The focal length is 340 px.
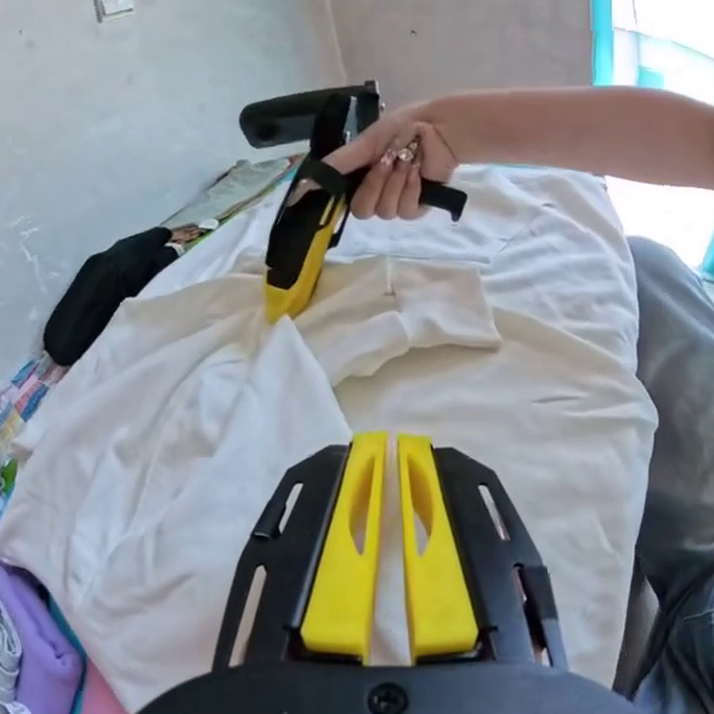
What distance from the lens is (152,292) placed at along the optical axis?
1.571ft

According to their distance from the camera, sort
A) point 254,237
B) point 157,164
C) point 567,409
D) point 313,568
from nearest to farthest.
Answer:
point 313,568 → point 567,409 → point 254,237 → point 157,164

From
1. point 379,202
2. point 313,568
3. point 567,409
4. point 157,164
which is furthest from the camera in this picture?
point 157,164

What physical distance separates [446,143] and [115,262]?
544 mm

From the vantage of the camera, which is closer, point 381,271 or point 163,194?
point 381,271

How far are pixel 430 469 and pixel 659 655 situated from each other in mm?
495

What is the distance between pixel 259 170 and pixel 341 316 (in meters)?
0.84

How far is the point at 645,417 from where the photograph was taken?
0.585ft

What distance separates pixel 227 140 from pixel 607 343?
4.049ft

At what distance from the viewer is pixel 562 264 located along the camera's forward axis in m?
0.29

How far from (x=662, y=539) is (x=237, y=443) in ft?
1.55

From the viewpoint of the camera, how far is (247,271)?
0.38 metres

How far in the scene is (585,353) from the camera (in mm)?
206

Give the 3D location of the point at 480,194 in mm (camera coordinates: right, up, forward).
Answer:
(155, 220, 416)

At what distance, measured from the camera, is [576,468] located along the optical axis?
16.2 cm

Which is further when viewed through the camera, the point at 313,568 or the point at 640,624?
the point at 640,624

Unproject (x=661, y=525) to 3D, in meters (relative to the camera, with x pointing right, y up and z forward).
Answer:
(0.362, -0.182, 0.267)

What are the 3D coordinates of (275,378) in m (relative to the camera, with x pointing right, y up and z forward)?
(-0.052, -0.012, 0.216)

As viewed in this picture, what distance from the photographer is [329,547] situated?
0.236ft

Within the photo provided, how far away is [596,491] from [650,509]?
27.2 cm

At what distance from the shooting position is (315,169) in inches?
8.99

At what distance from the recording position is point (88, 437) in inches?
9.23

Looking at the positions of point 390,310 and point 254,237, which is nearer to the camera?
point 390,310
